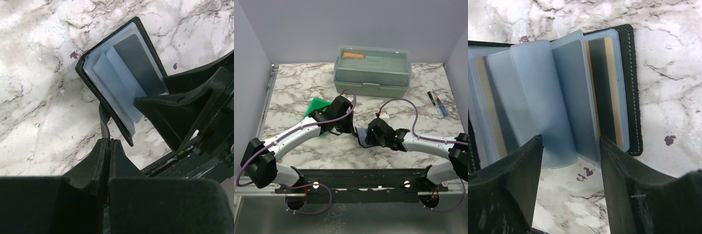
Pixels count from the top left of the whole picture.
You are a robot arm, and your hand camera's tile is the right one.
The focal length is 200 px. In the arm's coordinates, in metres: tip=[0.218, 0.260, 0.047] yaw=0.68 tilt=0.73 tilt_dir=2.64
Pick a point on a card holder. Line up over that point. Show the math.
Card holder: pixel (634, 93)
Going straight down, the gripper lands at: (572, 139)
Gap right in the picture ≈ 0.043 m
Gap up in the picture ≈ 0.033 m
Picture right, in the arm's axes = (cos(yaw), sin(yaw)) = (cos(0.68), sin(0.68)) = (0.778, 0.629)
Picture up, in the arm's axes = (-sin(yaw), cos(yaw)) = (-0.629, 0.778)
Move = gap right * picture right + gap up * picture up = 0.043 * (0.778, 0.629) + 0.033 * (-0.629, 0.778) = (0.013, 0.053) m
New position = tip + move = (0.218, 0.260) + (0.013, 0.053) = (0.231, 0.313) m
Distance to move = sqrt(0.013^2 + 0.053^2) = 0.055 m
Already lined up (within 0.02 m)? 0.055 >= 0.02, so no
